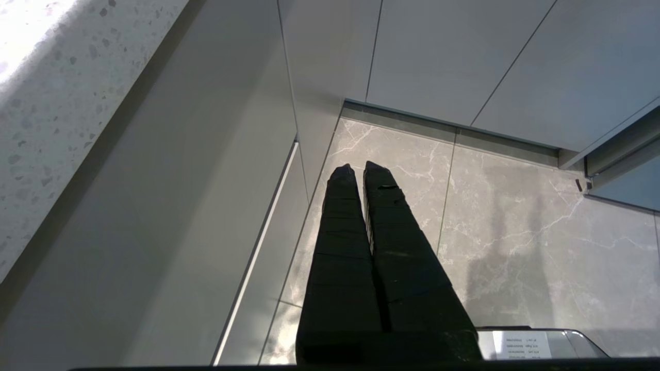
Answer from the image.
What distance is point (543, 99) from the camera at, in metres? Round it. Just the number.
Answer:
0.77
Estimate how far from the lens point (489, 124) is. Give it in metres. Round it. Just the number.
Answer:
0.89
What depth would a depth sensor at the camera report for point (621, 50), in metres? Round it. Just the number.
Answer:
0.62
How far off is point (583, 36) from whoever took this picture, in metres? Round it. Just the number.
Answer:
0.62
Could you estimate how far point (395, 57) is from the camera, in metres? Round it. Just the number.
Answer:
0.78
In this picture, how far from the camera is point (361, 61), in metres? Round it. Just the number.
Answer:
0.81
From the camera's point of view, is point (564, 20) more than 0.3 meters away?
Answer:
yes
